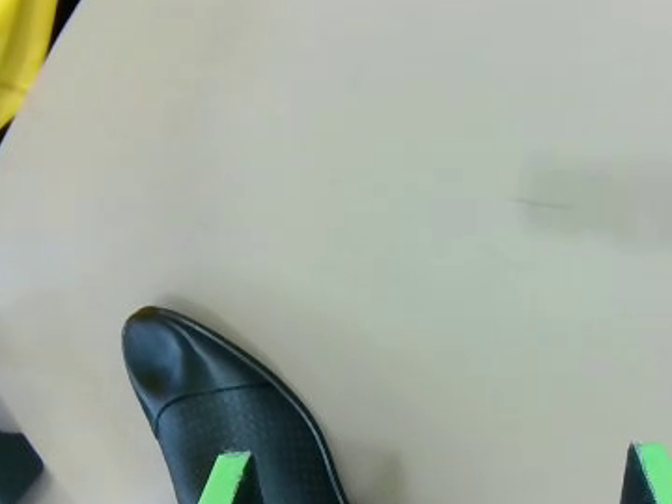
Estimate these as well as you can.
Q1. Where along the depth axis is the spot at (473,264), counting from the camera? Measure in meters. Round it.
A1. About 0.33 m from the camera.

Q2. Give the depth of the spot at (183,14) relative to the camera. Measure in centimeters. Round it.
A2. About 38 cm.

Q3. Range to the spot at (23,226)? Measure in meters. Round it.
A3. Close to 0.49 m.

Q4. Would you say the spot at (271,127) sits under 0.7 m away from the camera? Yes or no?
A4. Yes

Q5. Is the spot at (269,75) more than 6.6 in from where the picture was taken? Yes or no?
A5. Yes

